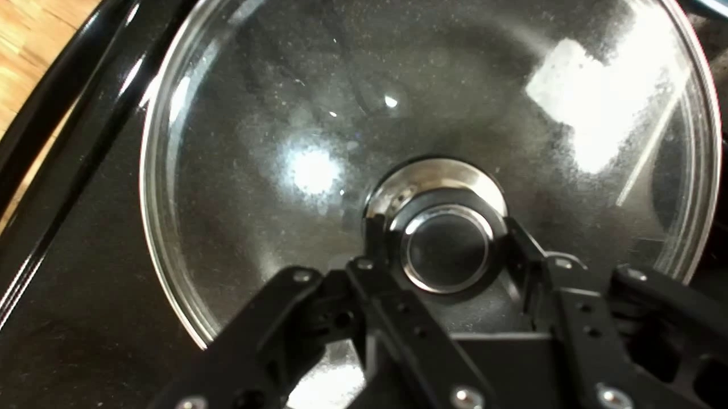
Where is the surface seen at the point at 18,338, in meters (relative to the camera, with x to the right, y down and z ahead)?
(-0.261, 0.100, 0.314)

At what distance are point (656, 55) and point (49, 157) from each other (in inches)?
13.87

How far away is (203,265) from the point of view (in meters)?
0.227

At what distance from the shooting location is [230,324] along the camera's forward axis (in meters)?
0.099

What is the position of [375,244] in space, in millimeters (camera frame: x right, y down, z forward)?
(3, 13, 144)

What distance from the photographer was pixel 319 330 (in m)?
0.117

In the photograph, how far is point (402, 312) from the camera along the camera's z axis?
0.315 ft

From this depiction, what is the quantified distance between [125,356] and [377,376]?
1.032ft

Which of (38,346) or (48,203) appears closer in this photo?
(48,203)

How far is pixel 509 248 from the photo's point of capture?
6.14 inches

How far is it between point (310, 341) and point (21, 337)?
31.8cm

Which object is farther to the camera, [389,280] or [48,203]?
[48,203]

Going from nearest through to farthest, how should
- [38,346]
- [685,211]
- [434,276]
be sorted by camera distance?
[434,276]
[685,211]
[38,346]

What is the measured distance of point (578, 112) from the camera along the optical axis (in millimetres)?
231

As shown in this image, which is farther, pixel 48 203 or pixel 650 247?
pixel 48 203

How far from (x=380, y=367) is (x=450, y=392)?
0.087ft

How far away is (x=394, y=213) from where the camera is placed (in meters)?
0.157

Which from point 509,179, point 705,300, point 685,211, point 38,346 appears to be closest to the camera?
point 705,300

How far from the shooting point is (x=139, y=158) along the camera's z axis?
0.918ft

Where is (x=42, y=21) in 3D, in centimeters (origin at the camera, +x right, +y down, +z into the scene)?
(-85.0, -48.8, 110.0)

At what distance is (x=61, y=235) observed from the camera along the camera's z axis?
0.957 ft

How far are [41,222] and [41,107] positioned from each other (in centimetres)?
10.9

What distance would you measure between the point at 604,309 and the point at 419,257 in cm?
6.7
